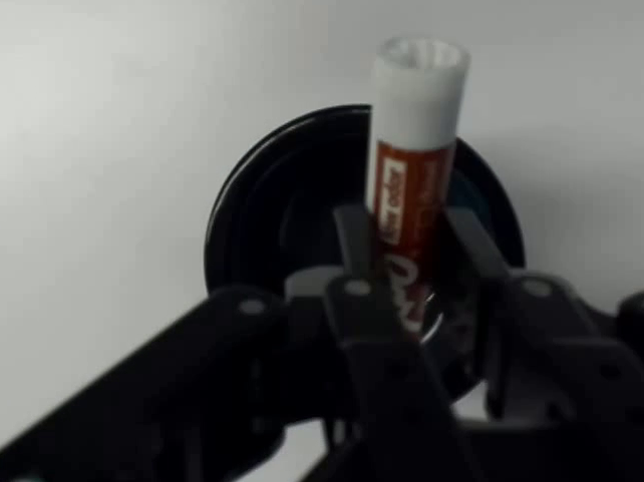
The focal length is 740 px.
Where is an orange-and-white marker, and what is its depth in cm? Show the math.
Location: (421, 64)
Opposite edges: (368, 177), (447, 190)
Apparent size = sqrt((447 - 368)^2 + (190 - 177)^2) = 80 px
Actual size: about 1.7 cm
Distance from the camera = focal length * actual size / apparent size = 740 * 1.7 / 80 = 15.7 cm
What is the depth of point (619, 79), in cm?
31.4
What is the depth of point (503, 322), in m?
0.119
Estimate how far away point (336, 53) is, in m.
0.327
